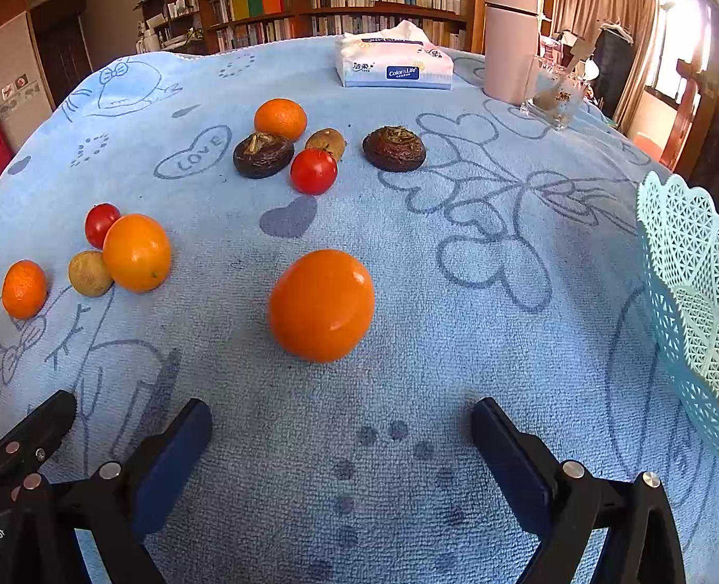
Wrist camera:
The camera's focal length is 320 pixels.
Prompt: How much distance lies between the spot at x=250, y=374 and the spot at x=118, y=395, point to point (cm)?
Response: About 6.2cm

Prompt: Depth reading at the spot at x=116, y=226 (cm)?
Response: About 12.4cm

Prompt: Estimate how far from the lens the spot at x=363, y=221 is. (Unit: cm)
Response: About 16.9cm

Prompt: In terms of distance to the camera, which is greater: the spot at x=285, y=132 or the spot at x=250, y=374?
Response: The spot at x=285, y=132

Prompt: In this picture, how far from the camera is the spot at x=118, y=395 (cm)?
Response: About 10.3cm

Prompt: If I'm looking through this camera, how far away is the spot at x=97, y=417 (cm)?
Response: About 9.5cm

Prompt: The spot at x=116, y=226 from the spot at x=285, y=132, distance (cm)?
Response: About 13.1cm

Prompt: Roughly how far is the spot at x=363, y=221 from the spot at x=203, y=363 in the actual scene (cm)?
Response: About 10.6cm

